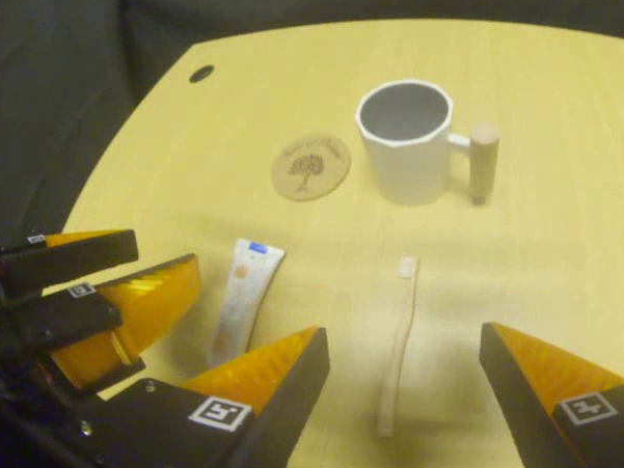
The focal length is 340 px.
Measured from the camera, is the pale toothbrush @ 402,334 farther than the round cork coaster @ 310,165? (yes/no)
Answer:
No.
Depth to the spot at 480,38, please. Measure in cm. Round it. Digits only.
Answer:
40
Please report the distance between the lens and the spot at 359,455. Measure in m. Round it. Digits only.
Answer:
0.21
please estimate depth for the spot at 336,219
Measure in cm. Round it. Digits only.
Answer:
31
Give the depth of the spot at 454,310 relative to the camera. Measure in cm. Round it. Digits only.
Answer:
24
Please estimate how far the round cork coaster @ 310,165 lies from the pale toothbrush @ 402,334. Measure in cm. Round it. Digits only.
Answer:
21
